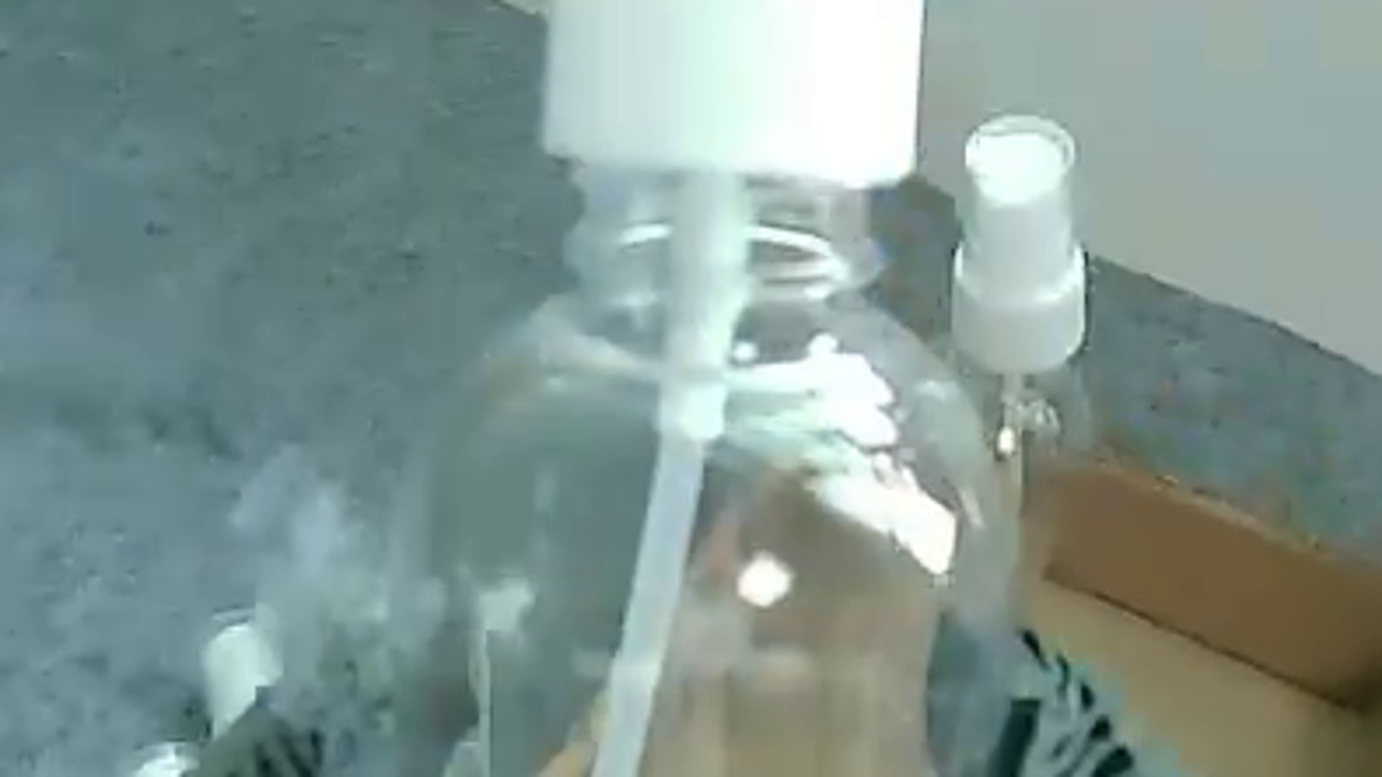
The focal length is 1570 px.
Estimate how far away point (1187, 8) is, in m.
0.411
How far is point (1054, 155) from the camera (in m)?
0.253
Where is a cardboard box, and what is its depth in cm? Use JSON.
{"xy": [1313, 680], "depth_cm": 35.6}
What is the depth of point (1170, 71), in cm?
42.3
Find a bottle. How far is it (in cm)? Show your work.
Pixel: (1019, 271)
Endpoints: (954, 310), (1087, 304)
Size in the image = √((1087 - 954)² + (310 - 304)²) = 133 px
Actual size ≈ 2.4 cm
Depth = focal length · actual size / size in the image = 1570 · 2.4 / 133 = 28.3 cm
